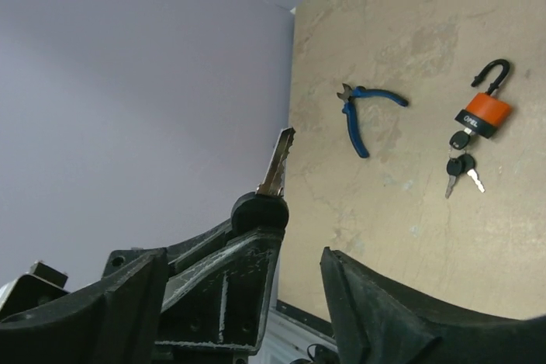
From the gripper, is the padlock toward the right or left edge of the image?
[A] left
[B] right
B
Is the key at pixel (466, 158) within a 81 centimeters straight-line reach from the fingertips of the gripper?
[A] Yes
[B] No
A
